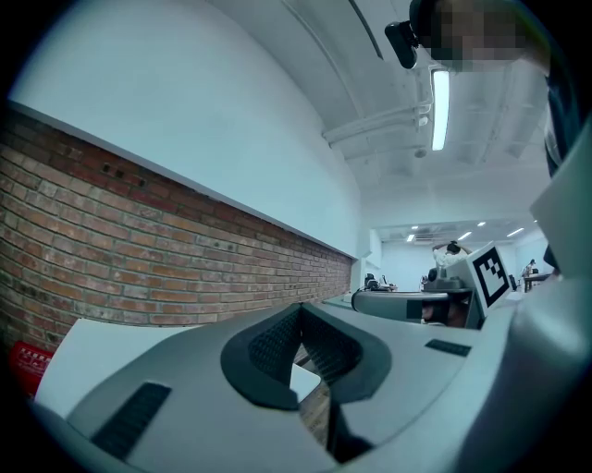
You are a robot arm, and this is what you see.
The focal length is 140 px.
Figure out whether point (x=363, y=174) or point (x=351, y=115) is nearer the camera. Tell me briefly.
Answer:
Point (x=351, y=115) is nearer the lens.
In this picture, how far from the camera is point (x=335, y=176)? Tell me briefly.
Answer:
1.77 meters.
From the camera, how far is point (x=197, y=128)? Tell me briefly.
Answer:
The camera is 0.47 meters from point (x=197, y=128).
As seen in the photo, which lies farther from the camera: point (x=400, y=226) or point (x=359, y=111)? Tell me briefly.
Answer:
Point (x=400, y=226) is farther.
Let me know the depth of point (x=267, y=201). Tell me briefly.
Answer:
Depth: 0.83 meters.
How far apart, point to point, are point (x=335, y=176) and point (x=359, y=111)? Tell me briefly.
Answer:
Roughly 0.98 meters.
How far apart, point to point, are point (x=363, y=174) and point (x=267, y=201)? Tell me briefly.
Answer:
Best guess: 2.53 meters.
